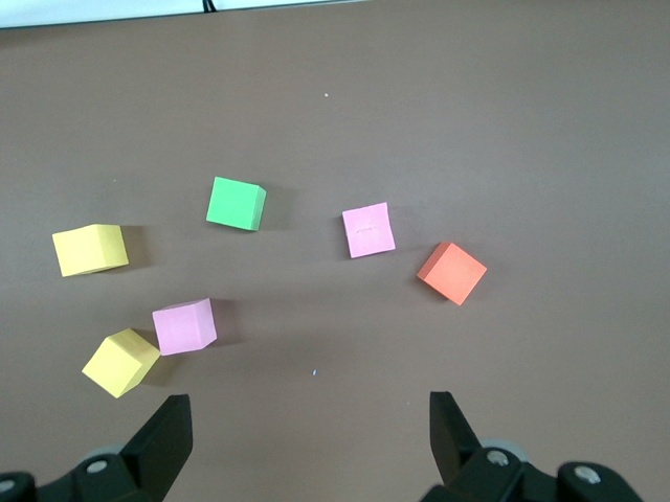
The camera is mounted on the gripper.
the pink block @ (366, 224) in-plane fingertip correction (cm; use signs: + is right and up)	(5.3, 5.4)
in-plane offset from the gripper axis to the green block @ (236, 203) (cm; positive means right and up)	(-12.0, 8.1)
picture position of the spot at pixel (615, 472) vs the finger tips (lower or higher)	lower
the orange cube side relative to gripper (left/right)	right
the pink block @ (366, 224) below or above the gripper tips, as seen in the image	above
